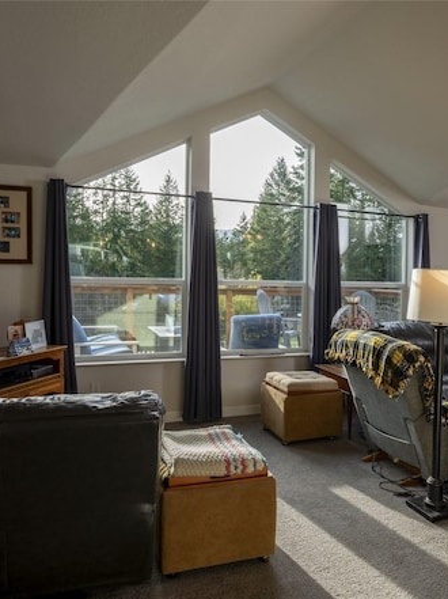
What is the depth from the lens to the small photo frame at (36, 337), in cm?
382.0
